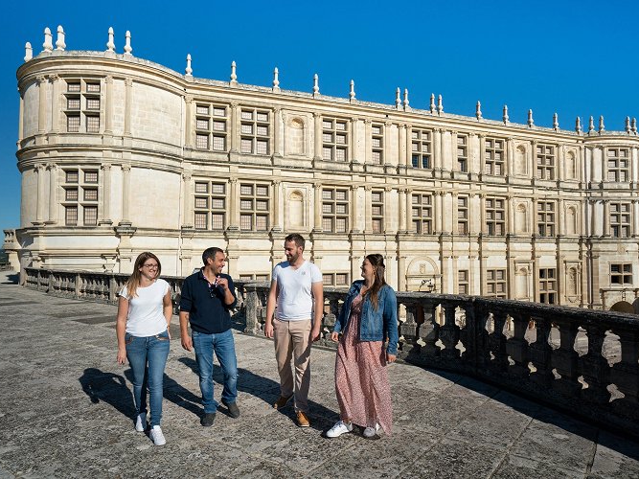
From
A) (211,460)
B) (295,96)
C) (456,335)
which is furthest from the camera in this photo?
(295,96)

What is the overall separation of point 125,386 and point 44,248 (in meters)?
15.5

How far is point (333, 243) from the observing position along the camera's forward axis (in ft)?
74.7

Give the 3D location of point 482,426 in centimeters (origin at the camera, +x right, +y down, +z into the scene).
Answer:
(157, 180, 385)

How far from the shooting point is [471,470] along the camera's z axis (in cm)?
308

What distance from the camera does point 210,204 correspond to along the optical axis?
67.6 feet

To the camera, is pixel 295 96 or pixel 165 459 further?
pixel 295 96

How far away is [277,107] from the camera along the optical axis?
71.6 feet

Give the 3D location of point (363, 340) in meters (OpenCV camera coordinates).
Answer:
(0.41, 0.94, 3.71)

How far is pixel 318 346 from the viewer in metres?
7.18

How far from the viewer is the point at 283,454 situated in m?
3.34

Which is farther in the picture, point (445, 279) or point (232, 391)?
point (445, 279)

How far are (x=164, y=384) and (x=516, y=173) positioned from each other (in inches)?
1120

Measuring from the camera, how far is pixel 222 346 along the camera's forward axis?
415 centimetres

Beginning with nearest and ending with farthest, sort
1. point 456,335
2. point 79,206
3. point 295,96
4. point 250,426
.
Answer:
1. point 250,426
2. point 456,335
3. point 79,206
4. point 295,96

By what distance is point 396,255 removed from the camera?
78.9 feet

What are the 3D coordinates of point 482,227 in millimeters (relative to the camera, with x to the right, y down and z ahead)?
(10754, -790, 26367)

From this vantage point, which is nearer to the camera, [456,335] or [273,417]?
[273,417]

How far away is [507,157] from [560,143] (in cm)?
485

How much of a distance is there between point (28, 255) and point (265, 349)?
1634cm

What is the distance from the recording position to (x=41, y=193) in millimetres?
17576

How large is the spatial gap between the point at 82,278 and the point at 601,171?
3358 cm

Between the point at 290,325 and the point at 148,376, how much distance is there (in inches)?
56.5
